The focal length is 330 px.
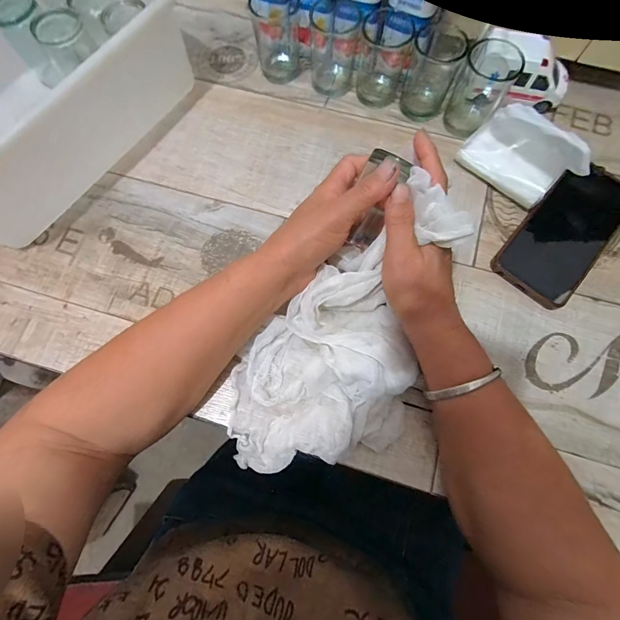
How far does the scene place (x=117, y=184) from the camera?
1.213 ft

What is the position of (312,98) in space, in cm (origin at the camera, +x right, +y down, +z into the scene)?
(0.3, -25.1, 39.7)

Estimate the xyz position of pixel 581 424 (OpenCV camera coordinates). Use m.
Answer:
(0.241, 0.102, 0.297)

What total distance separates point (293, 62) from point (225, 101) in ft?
0.313

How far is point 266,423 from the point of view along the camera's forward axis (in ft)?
0.964

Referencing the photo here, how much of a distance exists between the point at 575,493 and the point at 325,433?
0.584ft

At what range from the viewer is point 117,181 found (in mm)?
370

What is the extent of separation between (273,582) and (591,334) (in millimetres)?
347

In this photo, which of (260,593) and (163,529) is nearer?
(260,593)

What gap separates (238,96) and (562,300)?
1.360ft

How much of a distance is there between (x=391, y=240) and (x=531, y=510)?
8.02 inches

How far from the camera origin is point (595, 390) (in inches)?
12.03

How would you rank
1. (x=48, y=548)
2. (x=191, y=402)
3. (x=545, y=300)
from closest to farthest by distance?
1. (x=48, y=548)
2. (x=191, y=402)
3. (x=545, y=300)

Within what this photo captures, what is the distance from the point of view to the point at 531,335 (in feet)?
1.048

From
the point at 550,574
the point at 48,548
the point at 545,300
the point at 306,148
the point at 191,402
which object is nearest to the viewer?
the point at 48,548

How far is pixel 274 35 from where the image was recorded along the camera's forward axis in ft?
1.278

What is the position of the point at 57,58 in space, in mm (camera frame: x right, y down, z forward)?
(-266, -264, 351)

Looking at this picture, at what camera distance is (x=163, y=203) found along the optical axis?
0.364 meters

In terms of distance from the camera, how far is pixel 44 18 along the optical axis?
1.111 feet

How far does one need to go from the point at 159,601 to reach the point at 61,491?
0.308ft

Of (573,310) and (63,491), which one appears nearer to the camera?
(63,491)

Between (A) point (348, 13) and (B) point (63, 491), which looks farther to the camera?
(A) point (348, 13)

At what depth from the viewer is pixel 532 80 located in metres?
0.349
